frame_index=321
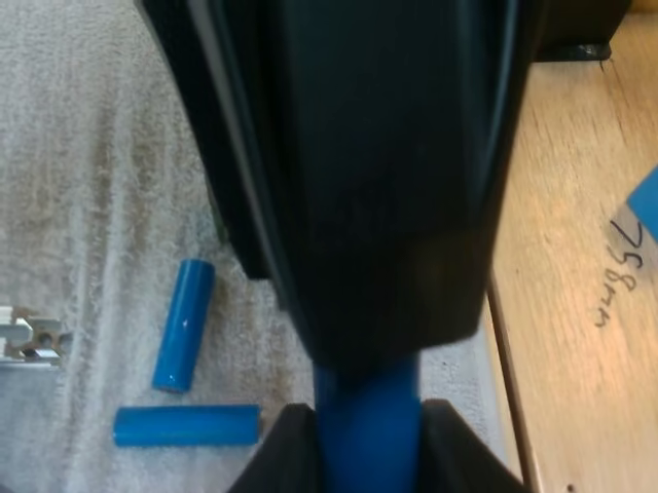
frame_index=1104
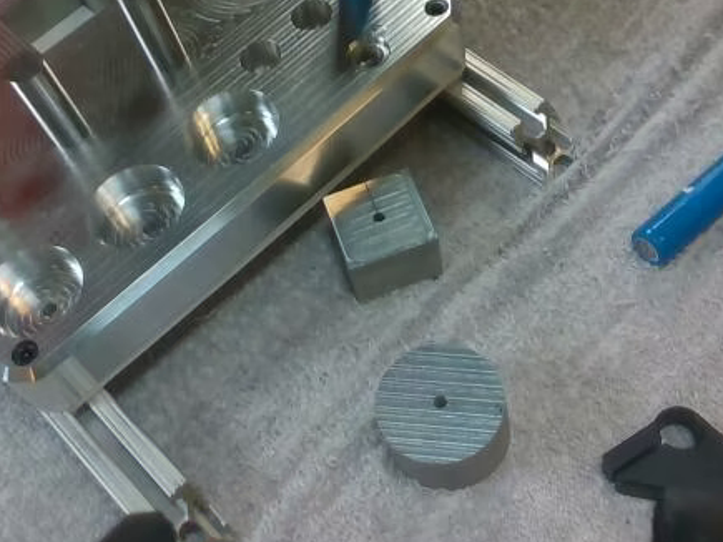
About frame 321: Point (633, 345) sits 32.3 cm from the camera.
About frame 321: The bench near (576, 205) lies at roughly 35.6 cm from the camera.
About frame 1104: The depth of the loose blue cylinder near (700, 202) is 42.0 cm.
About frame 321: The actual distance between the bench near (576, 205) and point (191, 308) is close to 21.9 cm.
